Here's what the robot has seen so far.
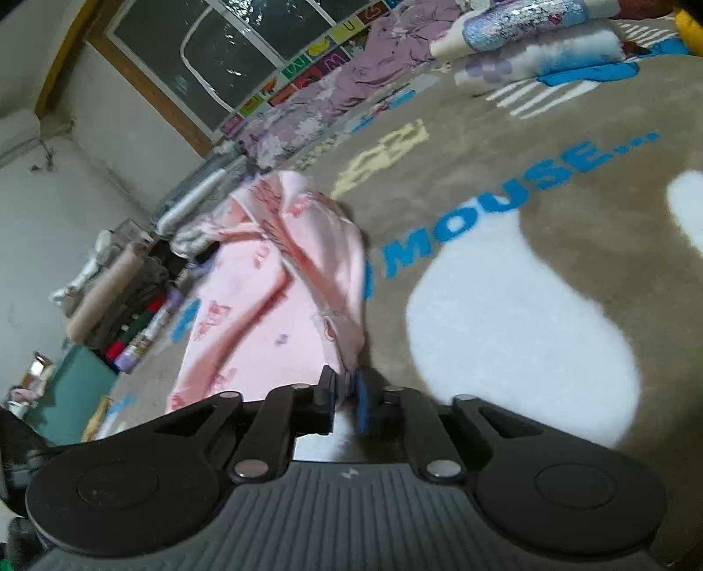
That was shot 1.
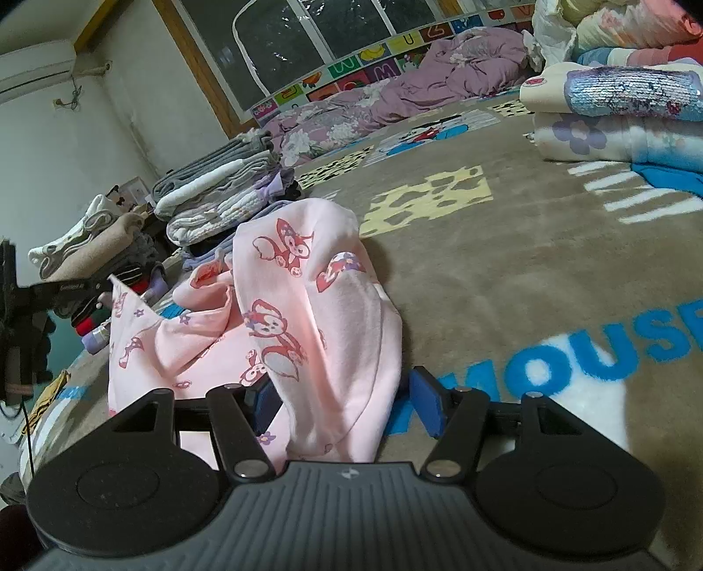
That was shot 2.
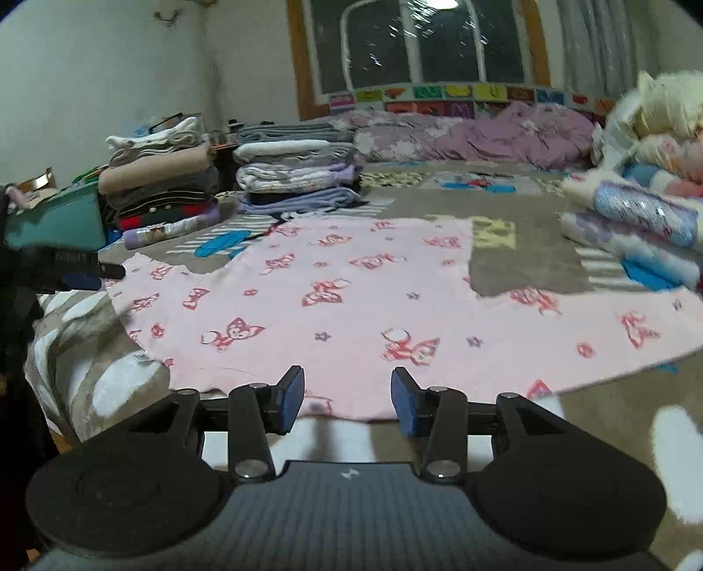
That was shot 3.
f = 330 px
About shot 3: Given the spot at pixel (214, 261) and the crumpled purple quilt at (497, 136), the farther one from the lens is the crumpled purple quilt at (497, 136).
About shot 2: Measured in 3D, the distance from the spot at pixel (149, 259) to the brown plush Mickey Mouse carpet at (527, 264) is 2 feet.
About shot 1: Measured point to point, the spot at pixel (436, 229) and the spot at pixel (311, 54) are 6 feet apart.
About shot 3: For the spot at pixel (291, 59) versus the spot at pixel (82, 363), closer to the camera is the spot at pixel (82, 363).
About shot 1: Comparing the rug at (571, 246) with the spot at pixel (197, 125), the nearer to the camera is the rug at (571, 246).
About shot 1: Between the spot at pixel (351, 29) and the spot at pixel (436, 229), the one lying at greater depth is the spot at pixel (351, 29).
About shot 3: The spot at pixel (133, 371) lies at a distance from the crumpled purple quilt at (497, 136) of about 5 feet.
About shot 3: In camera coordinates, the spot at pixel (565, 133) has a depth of 3 feet.
